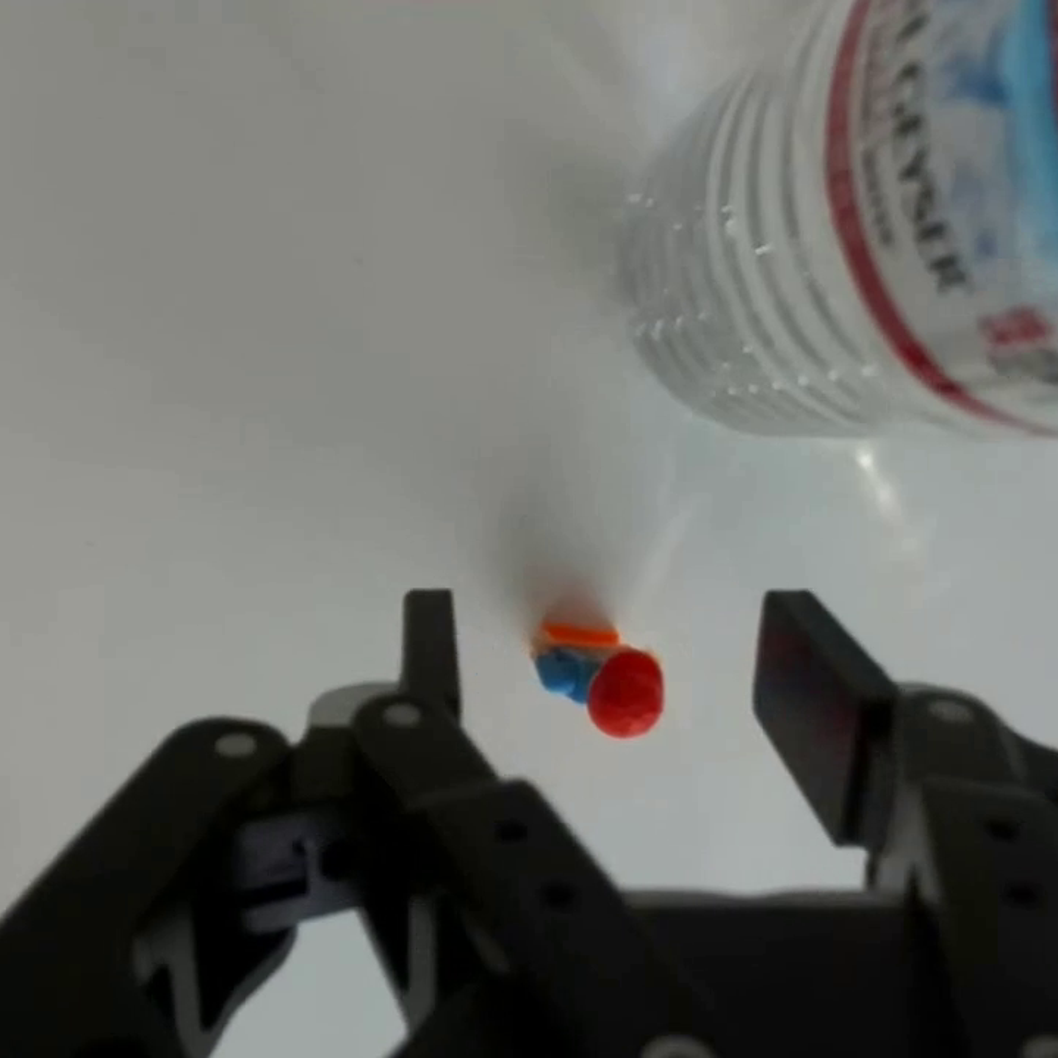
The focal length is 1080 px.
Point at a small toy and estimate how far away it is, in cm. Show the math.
Position in the image: (595, 670)
Endpoints: (578, 702), (622, 639)
Size in pixels = √((622 - 578)² + (702 - 639)²) = 77 px
Physical size ≈ 1.3 cm
Depth = focal length × physical size / size in pixels = 1080 × 1.3 / 77 = 18.2 cm
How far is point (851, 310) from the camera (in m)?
0.111
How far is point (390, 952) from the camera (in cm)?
11.8
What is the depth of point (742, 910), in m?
0.096
